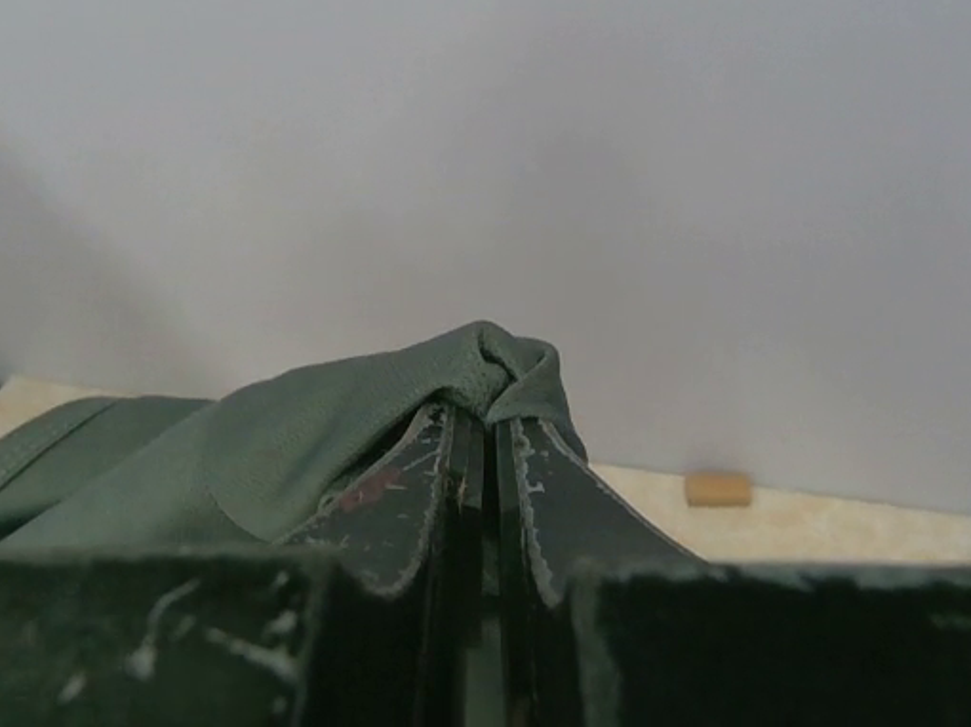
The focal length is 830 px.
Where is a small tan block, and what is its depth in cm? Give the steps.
Position in the image: (714, 490)
Endpoints: (684, 490), (751, 490)
Span in pixels = 751 − 684 = 67 px
Real span ≈ 5.5 cm
Distance = focal length × real span ÷ span in pixels = 830 × 5.5 ÷ 67 = 68.1 cm
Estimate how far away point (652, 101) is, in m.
0.49
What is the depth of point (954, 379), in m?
0.57
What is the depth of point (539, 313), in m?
0.63
